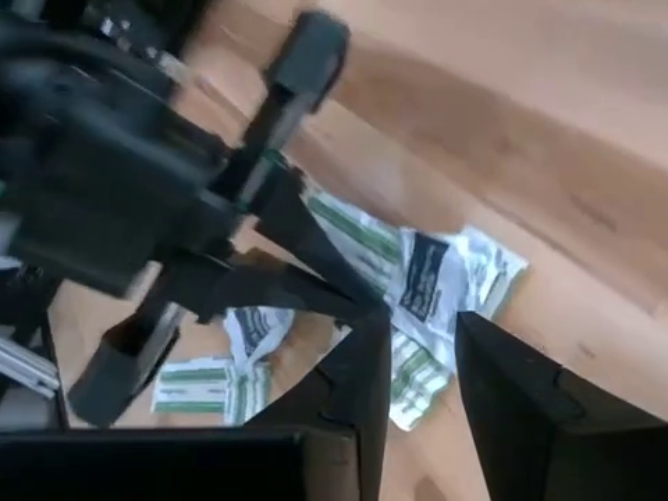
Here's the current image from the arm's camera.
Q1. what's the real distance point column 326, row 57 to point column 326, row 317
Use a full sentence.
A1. The actual distance between point column 326, row 57 and point column 326, row 317 is close to 12.5 cm.

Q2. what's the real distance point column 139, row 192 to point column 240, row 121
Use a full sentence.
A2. The actual distance between point column 139, row 192 and point column 240, row 121 is close to 20.9 cm.

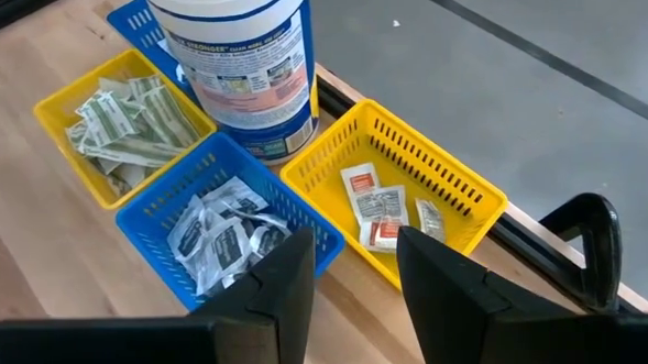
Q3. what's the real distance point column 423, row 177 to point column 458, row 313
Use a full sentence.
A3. The actual distance between point column 423, row 177 and point column 458, row 313 is close to 27.6 cm.

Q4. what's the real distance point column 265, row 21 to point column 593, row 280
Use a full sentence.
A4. The actual distance between point column 265, row 21 and point column 593, row 280 is close to 30.8 cm.

